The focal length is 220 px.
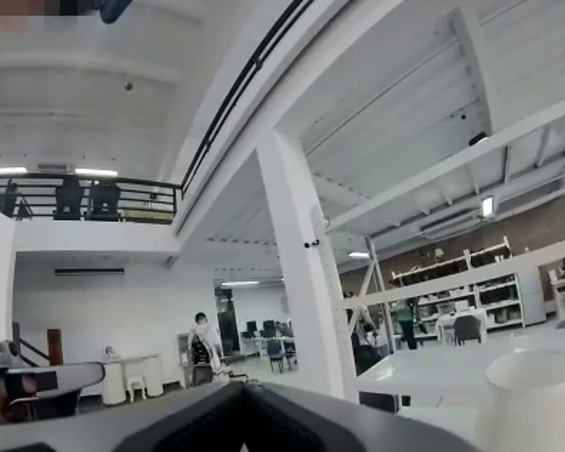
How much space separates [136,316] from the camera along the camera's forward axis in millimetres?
3257

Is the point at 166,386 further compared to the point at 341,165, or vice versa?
the point at 166,386

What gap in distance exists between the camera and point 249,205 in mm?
2887

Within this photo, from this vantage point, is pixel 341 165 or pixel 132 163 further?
pixel 132 163

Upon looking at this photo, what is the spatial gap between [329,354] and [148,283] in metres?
4.029

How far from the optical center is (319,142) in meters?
2.094

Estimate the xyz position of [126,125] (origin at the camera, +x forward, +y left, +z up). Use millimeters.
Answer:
(4623, 3792, 2794)

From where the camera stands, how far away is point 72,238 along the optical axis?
2.112 meters

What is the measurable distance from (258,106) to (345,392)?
6.495 ft

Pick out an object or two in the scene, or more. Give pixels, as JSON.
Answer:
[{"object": "white shade", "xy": [534, 421]}]

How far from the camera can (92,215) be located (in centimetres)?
272.6

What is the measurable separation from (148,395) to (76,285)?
8.069ft

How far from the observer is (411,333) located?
358.7 centimetres

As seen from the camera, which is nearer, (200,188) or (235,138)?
(235,138)

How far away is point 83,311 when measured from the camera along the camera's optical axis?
2.674 metres

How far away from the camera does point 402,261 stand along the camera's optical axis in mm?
4984

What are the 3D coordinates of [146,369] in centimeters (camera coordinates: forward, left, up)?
(274.0, 233.9, -244.6)

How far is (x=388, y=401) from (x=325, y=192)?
7.368 ft
